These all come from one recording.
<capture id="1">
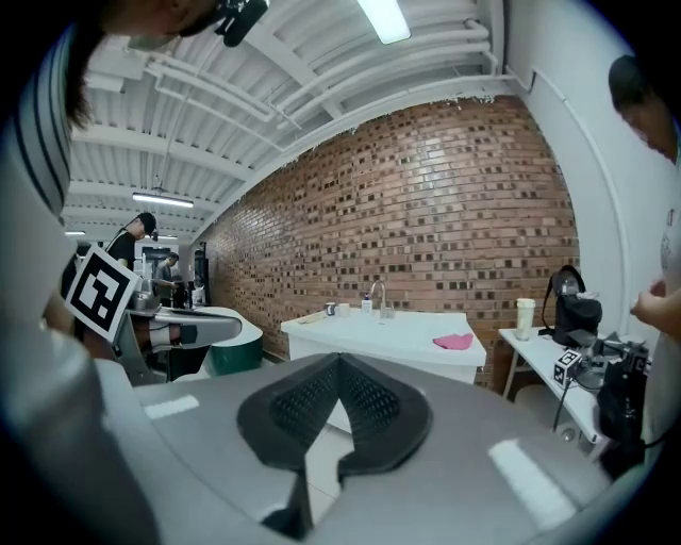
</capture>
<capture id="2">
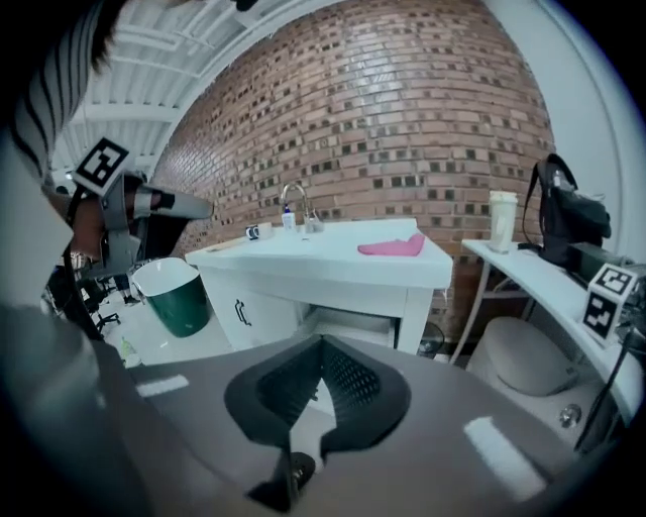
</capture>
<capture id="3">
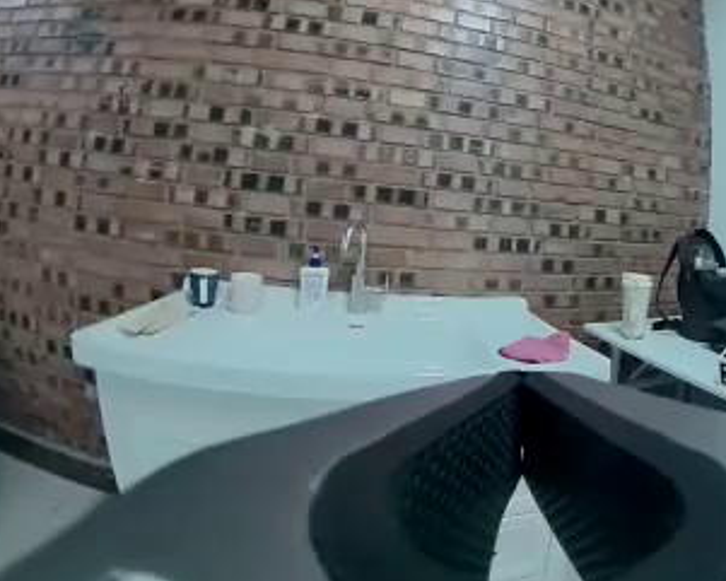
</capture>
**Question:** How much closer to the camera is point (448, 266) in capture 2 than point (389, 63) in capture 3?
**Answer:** 79.5 centimeters.

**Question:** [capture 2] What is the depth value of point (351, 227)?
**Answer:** Around 72.3 centimeters.

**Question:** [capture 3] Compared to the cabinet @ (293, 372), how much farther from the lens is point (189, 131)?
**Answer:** Around 42.7 centimeters.

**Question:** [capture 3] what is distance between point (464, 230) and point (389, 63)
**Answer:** Around 57.0 centimeters.

